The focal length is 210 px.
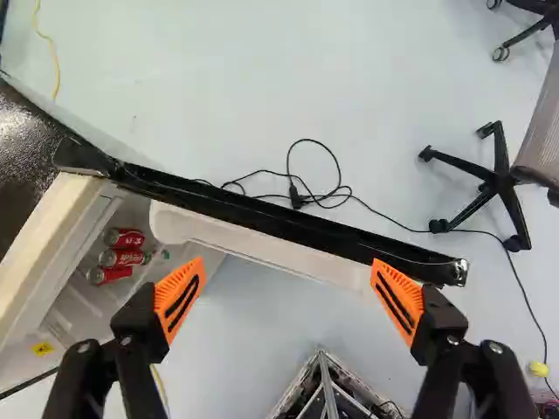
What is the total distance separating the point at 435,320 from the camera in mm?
111

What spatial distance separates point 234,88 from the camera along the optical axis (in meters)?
1.191

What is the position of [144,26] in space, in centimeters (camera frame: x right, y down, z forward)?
(-91.1, -122.8, 128.2)

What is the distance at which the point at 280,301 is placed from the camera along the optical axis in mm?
1021

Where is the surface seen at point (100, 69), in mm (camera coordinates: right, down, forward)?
(-1176, -939, 1261)

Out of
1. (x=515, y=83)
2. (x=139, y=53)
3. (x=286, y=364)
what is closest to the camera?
(x=286, y=364)

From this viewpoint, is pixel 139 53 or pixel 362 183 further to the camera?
pixel 139 53

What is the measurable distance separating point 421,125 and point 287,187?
787mm

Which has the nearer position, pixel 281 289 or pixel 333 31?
pixel 281 289

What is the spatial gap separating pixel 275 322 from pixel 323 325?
0.231 metres

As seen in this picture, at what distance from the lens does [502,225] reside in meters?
1.021

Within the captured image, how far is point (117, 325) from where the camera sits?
10.1 cm

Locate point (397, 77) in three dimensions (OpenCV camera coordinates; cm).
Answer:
(61.2, -78.6, 114.2)

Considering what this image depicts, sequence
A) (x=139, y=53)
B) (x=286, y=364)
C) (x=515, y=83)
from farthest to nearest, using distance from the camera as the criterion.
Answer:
(x=139, y=53) > (x=515, y=83) > (x=286, y=364)

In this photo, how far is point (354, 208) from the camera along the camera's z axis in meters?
1.068

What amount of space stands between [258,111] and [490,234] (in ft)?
4.479

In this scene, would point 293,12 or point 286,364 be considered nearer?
point 286,364

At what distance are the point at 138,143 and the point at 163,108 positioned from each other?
0.250m

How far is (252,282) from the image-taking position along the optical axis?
3.401 feet

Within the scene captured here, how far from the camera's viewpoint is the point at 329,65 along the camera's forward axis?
1.171 meters

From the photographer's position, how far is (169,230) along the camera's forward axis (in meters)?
0.347

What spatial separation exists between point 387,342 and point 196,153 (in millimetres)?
1373

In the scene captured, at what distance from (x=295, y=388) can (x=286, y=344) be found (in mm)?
171
